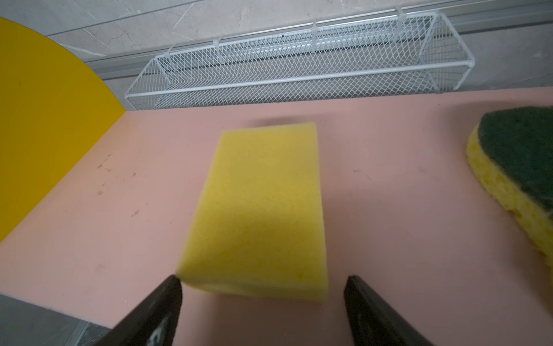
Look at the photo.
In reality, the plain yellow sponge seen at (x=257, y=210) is 7 cm wide.
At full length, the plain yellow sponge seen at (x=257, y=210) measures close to 10 cm.
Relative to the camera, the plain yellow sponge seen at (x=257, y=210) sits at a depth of 10 cm.
